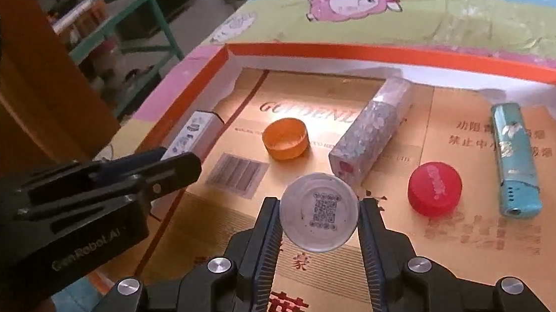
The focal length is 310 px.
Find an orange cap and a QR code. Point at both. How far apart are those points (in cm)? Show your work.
Orange cap: pixel (284, 137), depth ≈ 20.1 cm
QR code: pixel (323, 218), depth ≈ 10.6 cm
Offset in the image plane ≈ 3.6 cm
Depth offset = 20.1 − 10.6 = 9.5 cm
Straight-line distance = √(offset in the image plane² + depth offset²) = √(3.6² + 9.5²) = 10.2 cm
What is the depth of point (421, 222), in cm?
15.3
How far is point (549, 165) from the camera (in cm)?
15.2
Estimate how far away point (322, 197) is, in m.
0.11
